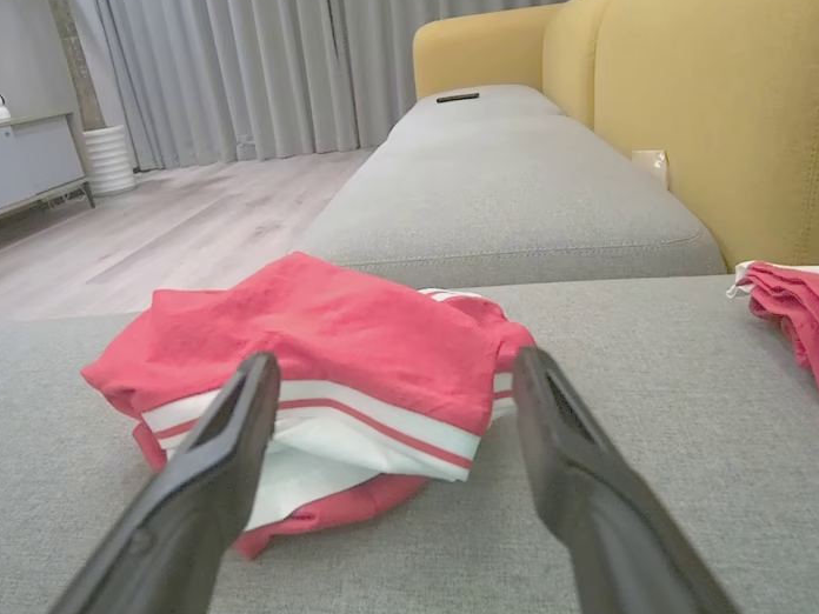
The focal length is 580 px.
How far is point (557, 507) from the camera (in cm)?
8.1
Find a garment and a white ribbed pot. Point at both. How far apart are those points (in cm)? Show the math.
Garment: pixel (394, 353), depth ≈ 22.4 cm
White ribbed pot: pixel (107, 144), depth ≈ 330.4 cm
Gap in the image plane ≈ 191.6 cm
Depth gap = 330.4 − 22.4 = 308.0 cm
Total distance = √(gap in the image plane² + depth gap²) = √(191.6² + 308.0²) = 362.7 cm
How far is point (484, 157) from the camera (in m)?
1.035
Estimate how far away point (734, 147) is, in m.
0.671
